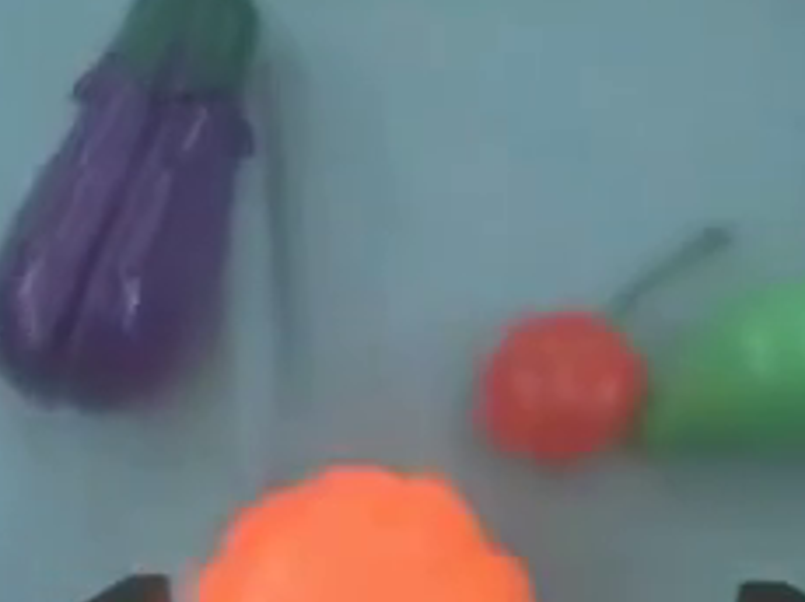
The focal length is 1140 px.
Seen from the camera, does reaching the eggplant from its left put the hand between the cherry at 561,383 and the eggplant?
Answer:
No.
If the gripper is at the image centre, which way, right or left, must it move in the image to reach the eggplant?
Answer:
Left.
